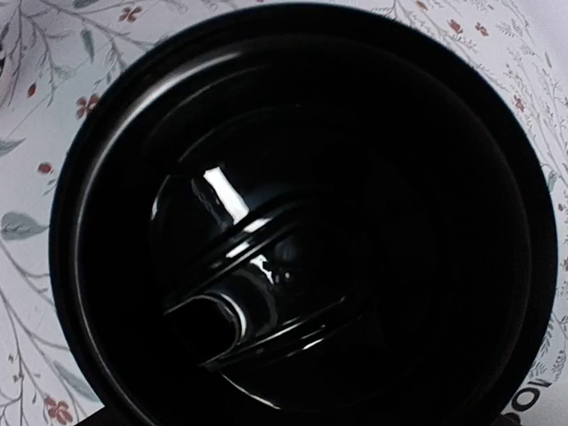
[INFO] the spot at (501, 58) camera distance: 19 centimeters
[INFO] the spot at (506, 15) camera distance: 21 centimeters
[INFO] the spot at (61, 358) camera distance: 10 centimeters
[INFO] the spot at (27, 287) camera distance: 10 centimeters
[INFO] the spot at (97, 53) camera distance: 12 centimeters
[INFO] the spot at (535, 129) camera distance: 18 centimeters
